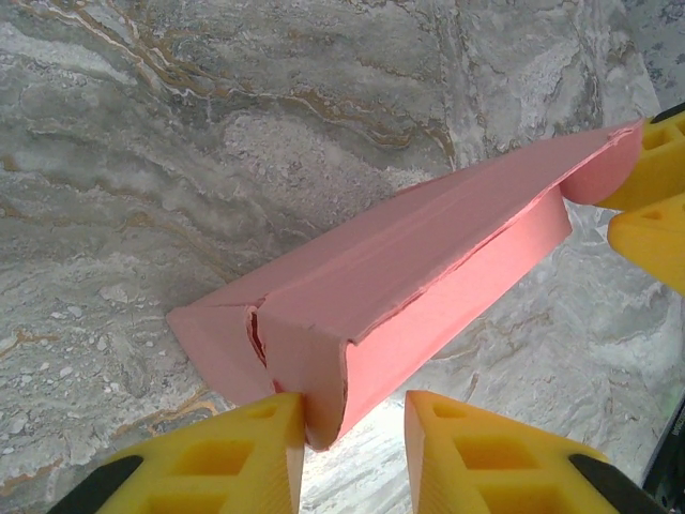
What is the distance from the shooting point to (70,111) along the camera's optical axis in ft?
0.586

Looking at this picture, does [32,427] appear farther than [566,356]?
No

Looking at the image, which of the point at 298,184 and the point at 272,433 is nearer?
the point at 272,433

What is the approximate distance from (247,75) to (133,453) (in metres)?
0.207

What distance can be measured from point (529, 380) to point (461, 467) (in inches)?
11.36

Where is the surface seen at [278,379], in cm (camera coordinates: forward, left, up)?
(10.9, 1.8, -3.2)

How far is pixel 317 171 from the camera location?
0.241 m

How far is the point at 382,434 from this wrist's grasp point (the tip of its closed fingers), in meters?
0.163

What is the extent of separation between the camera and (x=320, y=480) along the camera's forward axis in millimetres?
217

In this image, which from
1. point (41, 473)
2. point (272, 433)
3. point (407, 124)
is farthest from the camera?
point (407, 124)

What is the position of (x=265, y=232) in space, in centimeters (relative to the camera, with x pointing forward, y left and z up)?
(21.9, 4.3, 1.3)

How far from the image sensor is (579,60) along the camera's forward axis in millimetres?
421

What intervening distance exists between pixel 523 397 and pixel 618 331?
0.153 metres

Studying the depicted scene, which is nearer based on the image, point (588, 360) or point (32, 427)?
point (32, 427)

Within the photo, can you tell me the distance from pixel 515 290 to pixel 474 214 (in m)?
0.214

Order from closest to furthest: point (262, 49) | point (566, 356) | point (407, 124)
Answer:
point (262, 49), point (407, 124), point (566, 356)

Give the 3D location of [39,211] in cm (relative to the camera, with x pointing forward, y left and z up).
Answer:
(16.8, 12.5, 1.9)

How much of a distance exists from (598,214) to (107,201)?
0.411m

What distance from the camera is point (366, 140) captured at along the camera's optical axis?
0.262 m

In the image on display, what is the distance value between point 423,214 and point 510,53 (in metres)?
0.290

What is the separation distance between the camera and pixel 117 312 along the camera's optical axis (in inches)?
7.03

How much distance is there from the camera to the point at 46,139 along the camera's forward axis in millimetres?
173

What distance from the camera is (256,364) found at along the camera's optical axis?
0.125m

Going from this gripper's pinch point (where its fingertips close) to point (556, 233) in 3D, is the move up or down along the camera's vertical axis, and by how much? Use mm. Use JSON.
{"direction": "up", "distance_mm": 45}

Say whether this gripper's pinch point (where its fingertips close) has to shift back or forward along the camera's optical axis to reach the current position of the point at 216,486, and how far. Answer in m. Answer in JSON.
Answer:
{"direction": "back", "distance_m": 0.035}

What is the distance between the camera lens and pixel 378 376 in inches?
4.71

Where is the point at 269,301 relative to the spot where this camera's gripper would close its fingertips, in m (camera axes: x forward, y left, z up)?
(0.017, 0.022, 0.024)
